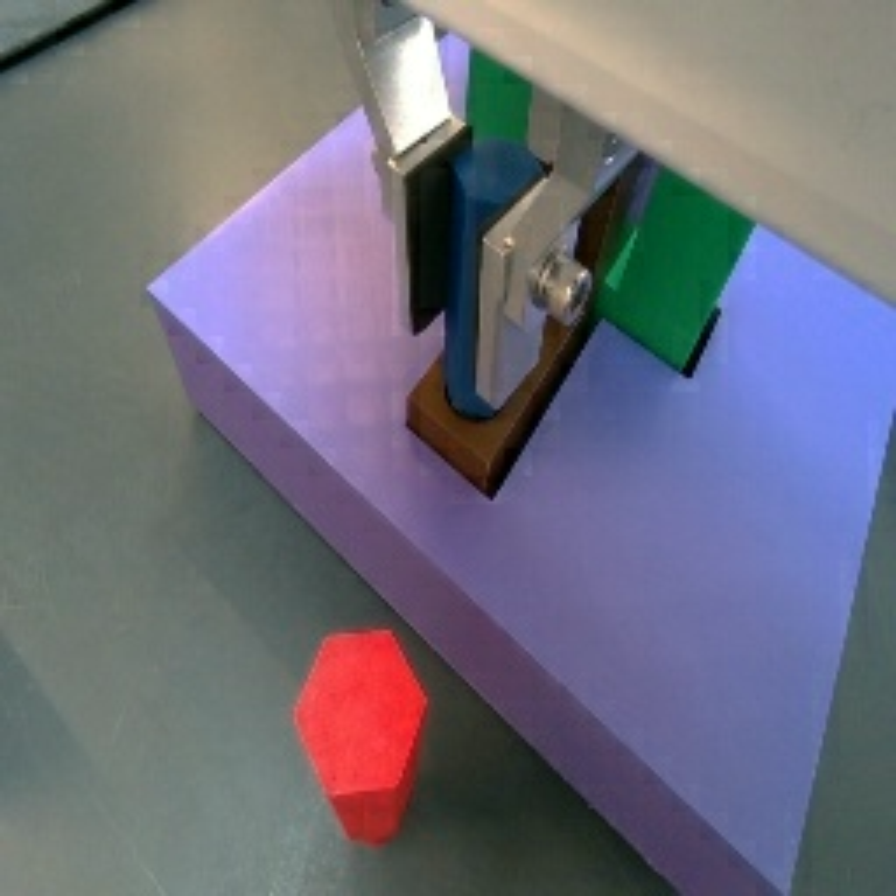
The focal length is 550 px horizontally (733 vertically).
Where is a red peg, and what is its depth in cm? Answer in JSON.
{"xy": [365, 729], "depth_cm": 9.1}
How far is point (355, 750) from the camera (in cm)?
8.9
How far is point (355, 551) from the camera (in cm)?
19.4
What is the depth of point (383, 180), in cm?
12.8
